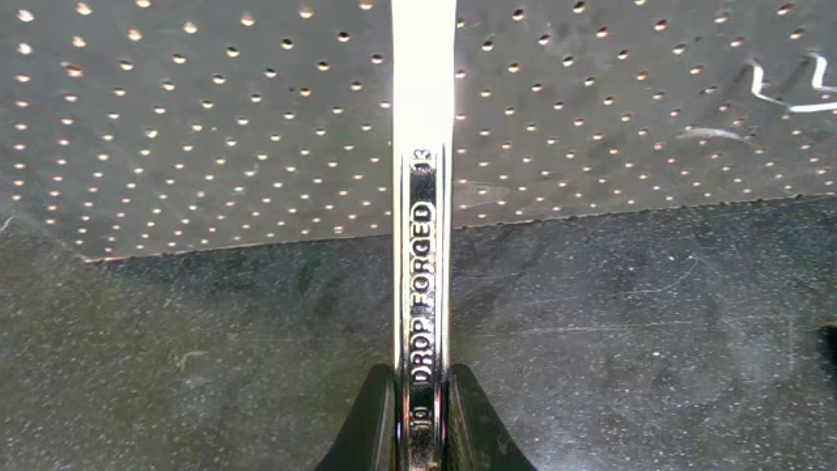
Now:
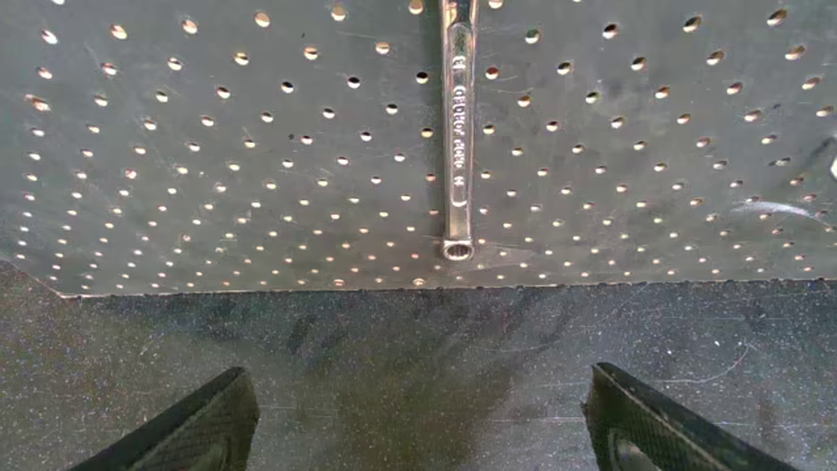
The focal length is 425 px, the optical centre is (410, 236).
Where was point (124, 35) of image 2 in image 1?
[147, 4]
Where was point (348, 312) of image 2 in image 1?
[348, 256]
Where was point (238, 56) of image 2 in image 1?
[245, 18]
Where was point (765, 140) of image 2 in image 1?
[693, 71]
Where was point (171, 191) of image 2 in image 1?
[187, 148]
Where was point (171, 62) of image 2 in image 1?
[187, 26]
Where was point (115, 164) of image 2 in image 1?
[138, 124]
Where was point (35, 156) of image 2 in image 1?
[67, 121]
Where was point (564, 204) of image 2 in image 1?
[531, 141]
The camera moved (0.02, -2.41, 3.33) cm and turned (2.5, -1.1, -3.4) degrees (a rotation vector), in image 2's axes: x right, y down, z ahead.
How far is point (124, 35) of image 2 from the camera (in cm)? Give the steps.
Match in image 1: (147, 4)
Lens distortion: small
Without the rotation = (147, 4) rotated by (-2.5, 1.1, 3.4) degrees = (177, 16)
Disparity in x = 177 - 124 = 53 px
Pixels from centre = 177 - 410 = -233 px
Depth = (focal length × move right - pixels from centre × move ahead) / disparity = (425 × 0.02 - (-233) × 3.33) / 53 = (8.5 - (-775.89)) / 53 = 784.39 / 53 = 14.8 cm
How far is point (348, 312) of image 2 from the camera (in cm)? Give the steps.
Match in image 1: (348, 256)
Lens distortion: small
Without the rotation = (348, 256) rotated by (-2.5, 1.1, 3.4) degrees = (355, 271)
Disparity in y = 271 - 312 = -41 px
Pixels from centre = 271 - 236 = 35 px
Depth = (focal length × move down - pixels from centre × move ahead) / disparity = (425 × (-2.41) - 35 × 3.33) / (-41) = (-1024.25 - 116.55) / (-41) = -1140.8 / (-41) = 27.8 cm
